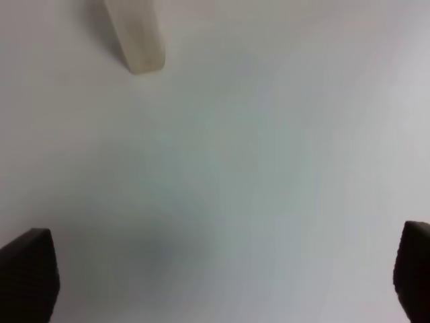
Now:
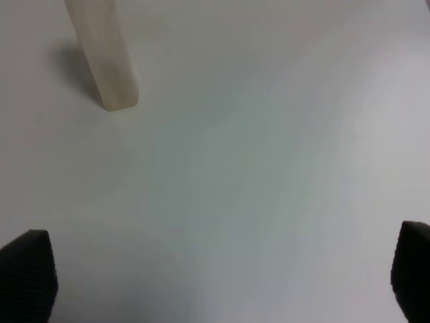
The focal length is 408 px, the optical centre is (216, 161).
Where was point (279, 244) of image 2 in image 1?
[305, 234]
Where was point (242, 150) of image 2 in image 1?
[273, 129]
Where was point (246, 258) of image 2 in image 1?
[271, 246]
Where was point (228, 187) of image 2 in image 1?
[256, 169]
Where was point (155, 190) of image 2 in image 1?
[180, 169]
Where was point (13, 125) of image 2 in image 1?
[37, 91]
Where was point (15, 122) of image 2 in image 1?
[40, 87]
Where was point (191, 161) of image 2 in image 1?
[218, 138]
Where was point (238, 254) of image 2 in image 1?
[263, 242]
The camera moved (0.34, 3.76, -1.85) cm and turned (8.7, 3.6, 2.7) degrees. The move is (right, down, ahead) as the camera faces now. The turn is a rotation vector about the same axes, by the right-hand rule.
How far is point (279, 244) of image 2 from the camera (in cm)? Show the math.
Match in image 1: (305, 234)
Lens distortion: small
Without the rotation = (305, 234) rotated by (-8.7, -3.6, -2.7) degrees = (286, 295)
Shift in y = 295 - 244 = 51 px
Pixels from centre = 295 - 161 = 134 px
Depth = (focal length * move down - pixels from centre * move ahead) / shift = (408 * 3.76 - 134 * (-1.85)) / 51 = (1534.08 - (-247.9)) / 51 = 1781.98 / 51 = 34.9 cm
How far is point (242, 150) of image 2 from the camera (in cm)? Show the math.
Match in image 1: (273, 129)
Lens distortion: small
Without the rotation = (273, 129) rotated by (-8.7, -3.6, -2.7) degrees = (247, 189)
Shift in y = 189 - 150 = 39 px
Pixels from centre = 189 - 161 = 28 px
Depth = (focal length * move down - pixels from centre * move ahead) / shift = (408 * 3.76 - 28 * (-1.85)) / 39 = (1534.08 - (-51.8)) / 39 = 1585.88 / 39 = 40.7 cm
